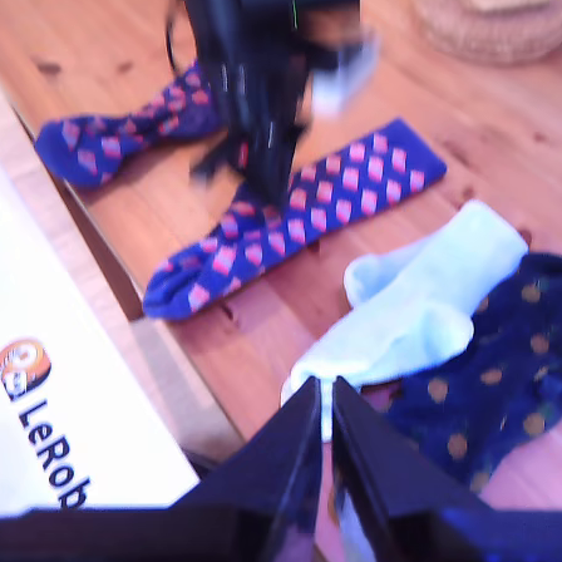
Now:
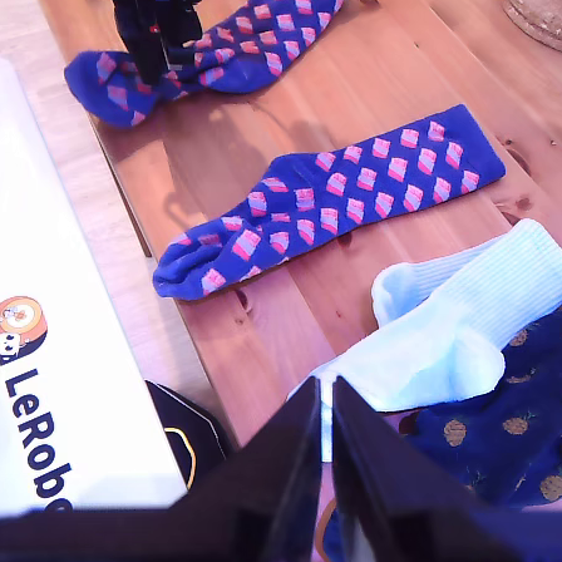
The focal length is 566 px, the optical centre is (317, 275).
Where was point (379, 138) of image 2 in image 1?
[330, 156]
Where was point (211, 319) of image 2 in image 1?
[202, 334]
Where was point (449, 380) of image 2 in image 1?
[426, 347]
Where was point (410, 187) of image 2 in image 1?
[365, 193]
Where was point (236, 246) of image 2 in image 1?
[215, 264]
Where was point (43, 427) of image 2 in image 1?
[59, 450]
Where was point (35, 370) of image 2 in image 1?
[45, 401]
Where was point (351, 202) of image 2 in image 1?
[314, 213]
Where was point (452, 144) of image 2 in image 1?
[395, 151]
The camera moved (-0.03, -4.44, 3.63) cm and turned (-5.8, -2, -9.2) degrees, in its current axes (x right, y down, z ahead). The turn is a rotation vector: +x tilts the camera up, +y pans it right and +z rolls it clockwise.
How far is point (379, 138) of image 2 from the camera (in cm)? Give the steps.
Match in image 1: (330, 156)
Lens distortion: small
Without the rotation = (330, 156) rotated by (5.8, 2, 9.2) degrees = (374, 100)
Shift in y = 100 - 138 = -38 px
Pixels from centre = 100 - 275 = -175 px
Depth = (focal length × move down - pixels from centre × move ahead) / shift = (566 × (-4.44) - (-175) × 3.63) / (-38) = (-2513.04 - (-635.25)) / (-38) = -1877.79 / (-38) = 49.4 cm
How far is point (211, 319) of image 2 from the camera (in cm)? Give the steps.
Match in image 1: (202, 334)
Lens distortion: small
Without the rotation = (202, 334) rotated by (5.8, 2, 9.2) degrees = (219, 259)
Shift in y = 259 - 319 = -60 px
Pixels from centre = 259 - 275 = -16 px
Depth = (focal length × move down - pixels from centre × move ahead) / shift = (566 × (-4.44) - (-16) × 3.63) / (-60) = (-2513.04 - (-58.08)) / (-60) = -2454.96 / (-60) = 40.9 cm
